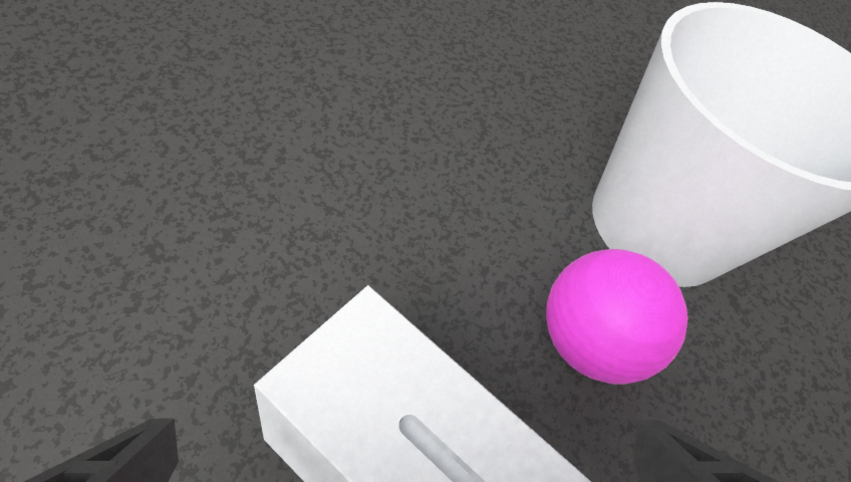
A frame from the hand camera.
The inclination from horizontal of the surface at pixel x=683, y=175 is 81 deg.
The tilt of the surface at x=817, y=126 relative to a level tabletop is 80 deg.
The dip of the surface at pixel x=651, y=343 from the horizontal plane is 50 deg.
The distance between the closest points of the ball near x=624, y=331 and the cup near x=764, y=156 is 0.7 inches.
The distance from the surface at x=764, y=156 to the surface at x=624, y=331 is 2.4 inches.
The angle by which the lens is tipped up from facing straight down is 36 deg.
